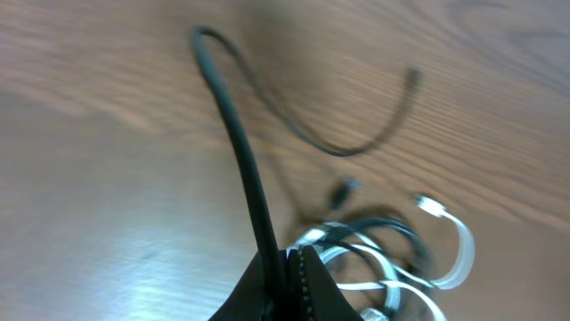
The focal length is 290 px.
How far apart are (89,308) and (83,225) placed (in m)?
0.069

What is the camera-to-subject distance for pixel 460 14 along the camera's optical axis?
368mm

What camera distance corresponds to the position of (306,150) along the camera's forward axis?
299 mm

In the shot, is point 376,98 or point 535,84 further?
point 535,84

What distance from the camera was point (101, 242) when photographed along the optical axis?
245 mm

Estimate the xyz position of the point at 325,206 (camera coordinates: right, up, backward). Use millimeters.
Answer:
(40, -47, -300)

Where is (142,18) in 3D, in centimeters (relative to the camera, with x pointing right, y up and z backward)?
(-13.5, 13.3, -26.7)

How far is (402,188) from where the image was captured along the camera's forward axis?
1.069 feet

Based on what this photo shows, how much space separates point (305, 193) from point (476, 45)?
0.302 meters

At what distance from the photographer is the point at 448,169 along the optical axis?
344 millimetres

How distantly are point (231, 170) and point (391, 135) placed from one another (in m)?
0.182

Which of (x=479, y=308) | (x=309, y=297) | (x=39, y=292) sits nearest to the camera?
(x=309, y=297)

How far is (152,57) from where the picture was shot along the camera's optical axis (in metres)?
0.267

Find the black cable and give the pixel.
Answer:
[237, 134]

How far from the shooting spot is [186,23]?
0.277 m

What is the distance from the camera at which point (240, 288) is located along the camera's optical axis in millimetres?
66

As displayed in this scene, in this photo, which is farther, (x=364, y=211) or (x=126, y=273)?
(x=364, y=211)

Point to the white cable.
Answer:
[466, 250]

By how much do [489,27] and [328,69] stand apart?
9.68 inches
